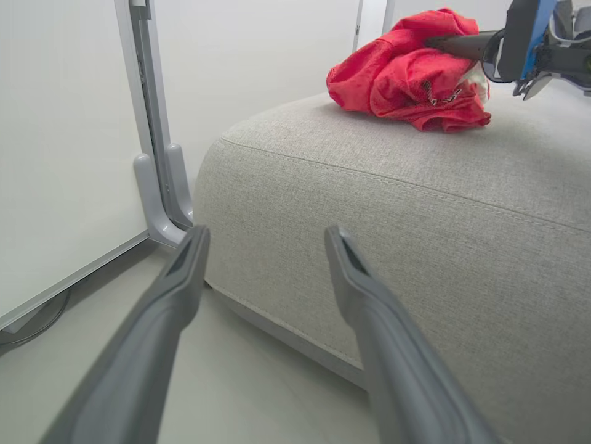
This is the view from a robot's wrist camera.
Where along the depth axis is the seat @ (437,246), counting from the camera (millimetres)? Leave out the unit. 258
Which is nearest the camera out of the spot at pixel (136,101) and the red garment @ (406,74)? red garment @ (406,74)
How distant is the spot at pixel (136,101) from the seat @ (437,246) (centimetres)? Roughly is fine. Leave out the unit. 54
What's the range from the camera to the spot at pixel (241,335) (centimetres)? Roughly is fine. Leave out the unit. 53
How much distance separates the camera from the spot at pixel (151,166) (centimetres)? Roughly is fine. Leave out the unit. 59
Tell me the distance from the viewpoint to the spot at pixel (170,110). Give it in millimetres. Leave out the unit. 599
